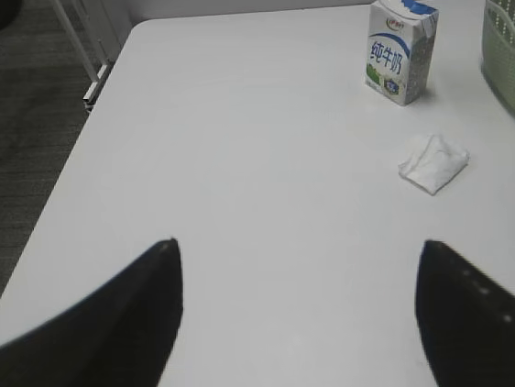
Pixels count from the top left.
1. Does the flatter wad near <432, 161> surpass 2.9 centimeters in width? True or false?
true
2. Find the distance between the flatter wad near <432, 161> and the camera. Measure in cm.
Around 42.8 centimeters.
